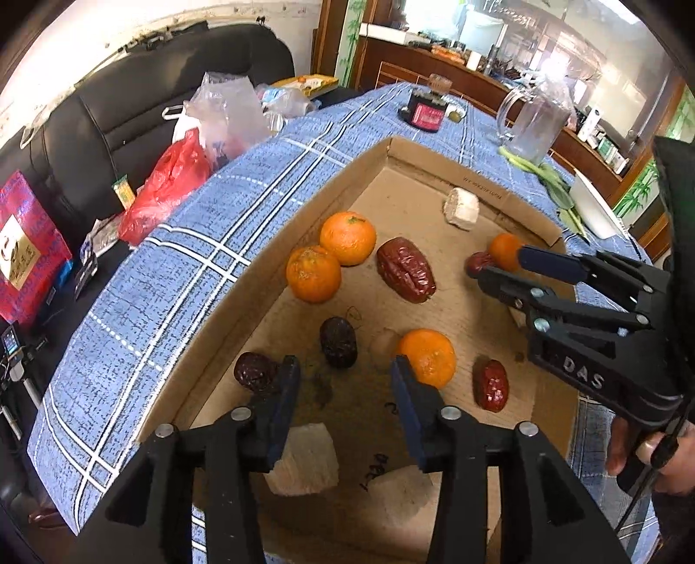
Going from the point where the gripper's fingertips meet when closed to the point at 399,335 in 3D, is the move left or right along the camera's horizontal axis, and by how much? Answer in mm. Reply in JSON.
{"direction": "right", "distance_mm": 32}

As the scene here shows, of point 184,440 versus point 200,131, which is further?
point 200,131

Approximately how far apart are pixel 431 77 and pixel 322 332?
365 millimetres

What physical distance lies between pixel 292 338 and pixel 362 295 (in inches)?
2.01

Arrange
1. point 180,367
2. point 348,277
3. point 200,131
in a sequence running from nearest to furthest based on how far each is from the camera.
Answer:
point 180,367, point 348,277, point 200,131

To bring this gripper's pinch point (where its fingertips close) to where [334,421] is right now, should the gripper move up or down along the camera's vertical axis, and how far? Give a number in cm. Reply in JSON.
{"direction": "down", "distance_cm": 3.1}

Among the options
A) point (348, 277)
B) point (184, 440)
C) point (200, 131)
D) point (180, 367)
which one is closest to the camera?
point (184, 440)

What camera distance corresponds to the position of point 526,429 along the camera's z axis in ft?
0.20

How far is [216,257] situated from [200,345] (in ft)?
0.24

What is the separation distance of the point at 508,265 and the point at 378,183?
5.40 inches

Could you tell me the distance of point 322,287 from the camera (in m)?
0.14

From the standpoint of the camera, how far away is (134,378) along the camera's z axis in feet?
0.35

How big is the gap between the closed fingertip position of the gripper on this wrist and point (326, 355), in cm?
1.1

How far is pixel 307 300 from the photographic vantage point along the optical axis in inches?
5.79

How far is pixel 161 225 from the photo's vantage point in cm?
16.5

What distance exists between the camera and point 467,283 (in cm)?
18.6

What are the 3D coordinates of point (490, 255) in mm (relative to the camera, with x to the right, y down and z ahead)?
(114, -29, 189)

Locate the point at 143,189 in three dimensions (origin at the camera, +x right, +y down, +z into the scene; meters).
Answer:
(-0.447, -0.226, 0.429)

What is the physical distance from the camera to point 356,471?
11.3cm

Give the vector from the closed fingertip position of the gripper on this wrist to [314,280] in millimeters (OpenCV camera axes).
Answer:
(-17, -41, 10)

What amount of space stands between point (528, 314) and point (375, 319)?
0.288ft

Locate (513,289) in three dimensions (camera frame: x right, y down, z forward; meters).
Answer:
(0.095, -0.002, 0.131)

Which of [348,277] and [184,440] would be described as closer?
[184,440]

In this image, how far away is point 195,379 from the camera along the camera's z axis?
0.10m

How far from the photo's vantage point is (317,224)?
0.561 ft

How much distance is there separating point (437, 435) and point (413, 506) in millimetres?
54

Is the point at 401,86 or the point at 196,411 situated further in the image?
the point at 401,86
